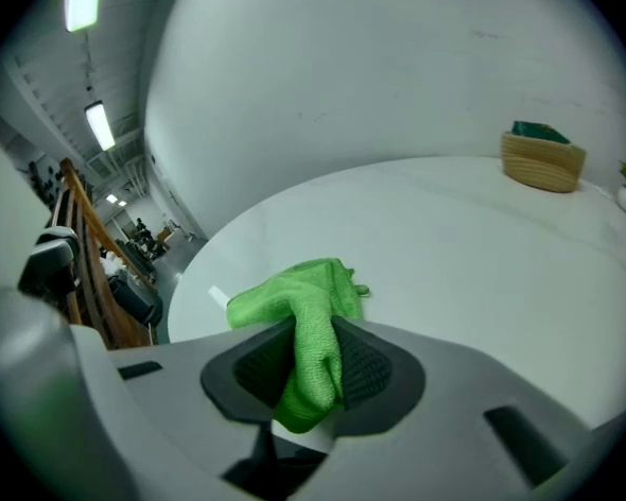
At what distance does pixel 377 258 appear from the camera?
6.70 inches

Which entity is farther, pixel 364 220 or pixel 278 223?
pixel 278 223

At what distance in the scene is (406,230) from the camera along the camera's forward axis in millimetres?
183

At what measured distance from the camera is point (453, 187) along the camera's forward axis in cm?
21.3

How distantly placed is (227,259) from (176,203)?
341.9cm

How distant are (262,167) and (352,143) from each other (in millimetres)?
486

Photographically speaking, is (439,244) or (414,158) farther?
(414,158)

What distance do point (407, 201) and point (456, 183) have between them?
0.387ft

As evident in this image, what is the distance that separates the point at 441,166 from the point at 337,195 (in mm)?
265

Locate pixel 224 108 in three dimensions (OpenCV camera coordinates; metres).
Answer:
(-0.452, -0.709, 0.567)

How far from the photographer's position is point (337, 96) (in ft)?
1.16

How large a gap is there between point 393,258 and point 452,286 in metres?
0.07

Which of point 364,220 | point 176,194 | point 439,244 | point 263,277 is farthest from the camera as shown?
point 176,194

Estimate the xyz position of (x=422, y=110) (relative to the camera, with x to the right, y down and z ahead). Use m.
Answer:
(0.288, -0.356, 0.275)

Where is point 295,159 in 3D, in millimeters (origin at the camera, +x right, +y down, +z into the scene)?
(-73, -376, 599)

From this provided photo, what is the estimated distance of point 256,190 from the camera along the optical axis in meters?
0.88

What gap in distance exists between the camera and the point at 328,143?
1.592 feet

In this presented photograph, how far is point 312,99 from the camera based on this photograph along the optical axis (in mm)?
392

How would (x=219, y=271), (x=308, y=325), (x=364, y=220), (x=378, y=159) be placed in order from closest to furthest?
1. (x=308, y=325)
2. (x=364, y=220)
3. (x=219, y=271)
4. (x=378, y=159)

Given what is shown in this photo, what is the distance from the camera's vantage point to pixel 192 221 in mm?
2485

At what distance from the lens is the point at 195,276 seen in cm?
27.2

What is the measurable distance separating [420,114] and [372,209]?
13.51 inches

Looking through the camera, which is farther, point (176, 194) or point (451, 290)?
point (176, 194)
